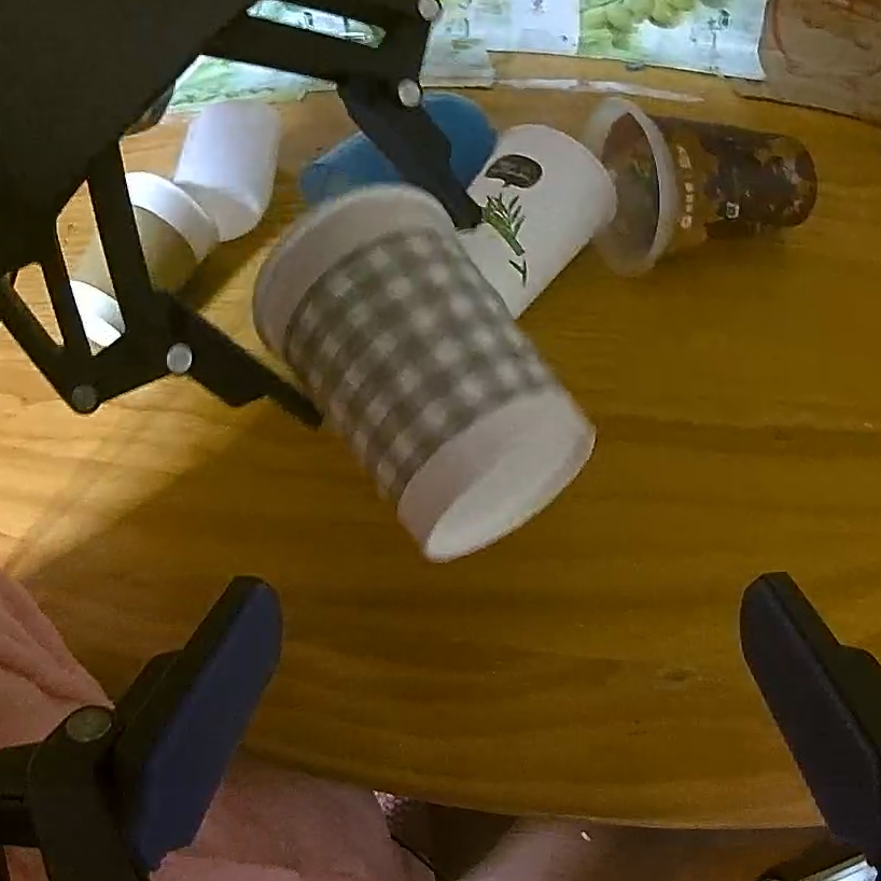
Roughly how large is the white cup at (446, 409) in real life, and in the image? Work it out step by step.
True size ≈ 9.6 cm
Edge pixels: (310, 212), (524, 522)
Apparent size = √((524 − 310)² + (522 − 212)²) = 377 px
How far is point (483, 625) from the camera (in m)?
0.242
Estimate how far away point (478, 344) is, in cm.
15.5
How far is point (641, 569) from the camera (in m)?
0.252
